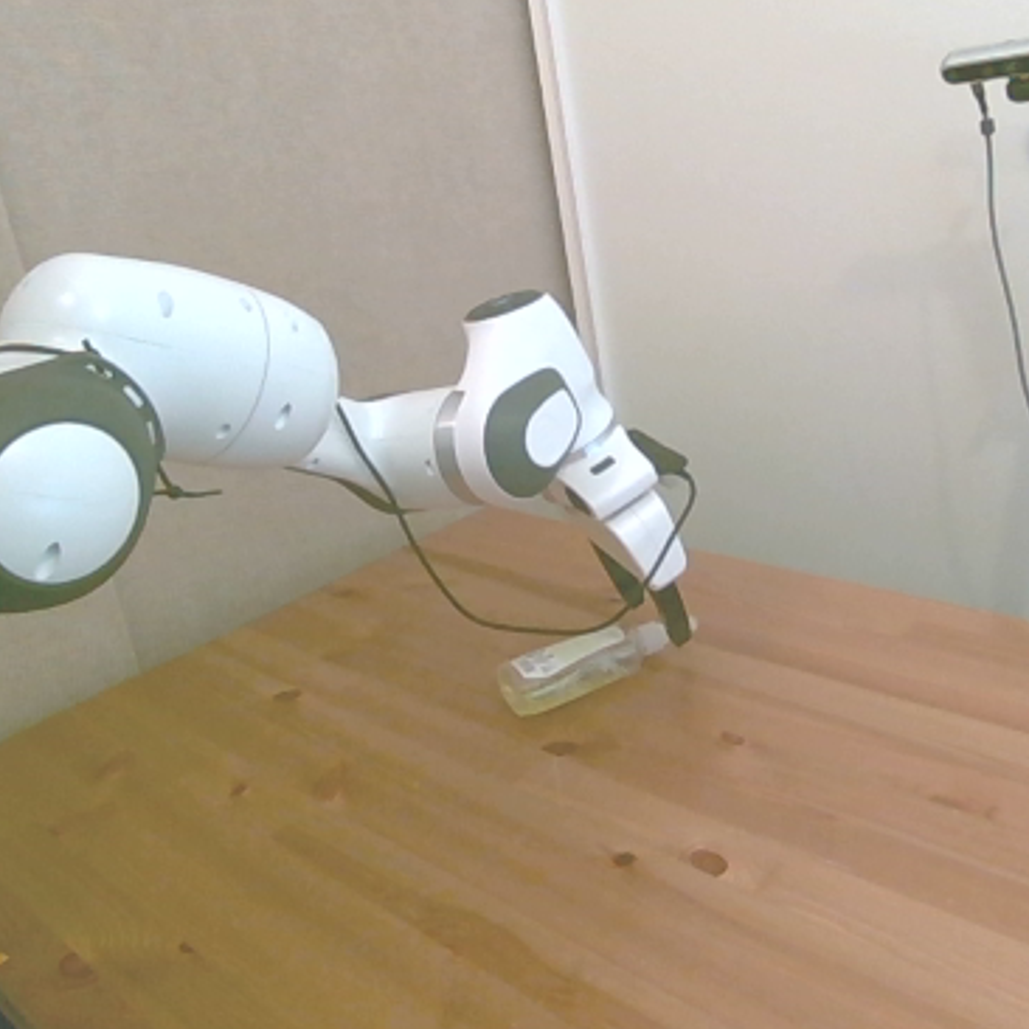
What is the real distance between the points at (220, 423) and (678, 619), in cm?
49.4
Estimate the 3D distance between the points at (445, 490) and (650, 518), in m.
0.17
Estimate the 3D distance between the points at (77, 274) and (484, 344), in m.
0.34
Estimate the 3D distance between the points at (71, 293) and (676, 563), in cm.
50.8
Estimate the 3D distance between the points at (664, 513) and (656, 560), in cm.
3.9
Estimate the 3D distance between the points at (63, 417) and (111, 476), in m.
0.03
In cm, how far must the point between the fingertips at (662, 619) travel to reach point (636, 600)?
4.0
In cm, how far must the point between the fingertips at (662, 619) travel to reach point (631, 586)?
4.6
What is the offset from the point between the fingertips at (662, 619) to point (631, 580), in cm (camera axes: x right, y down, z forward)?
-2.9, -3.3, 2.2
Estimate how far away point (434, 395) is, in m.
0.86
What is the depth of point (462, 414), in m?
0.82
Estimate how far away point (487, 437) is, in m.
0.80
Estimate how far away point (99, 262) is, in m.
0.57
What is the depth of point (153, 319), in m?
0.56
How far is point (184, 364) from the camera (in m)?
0.57
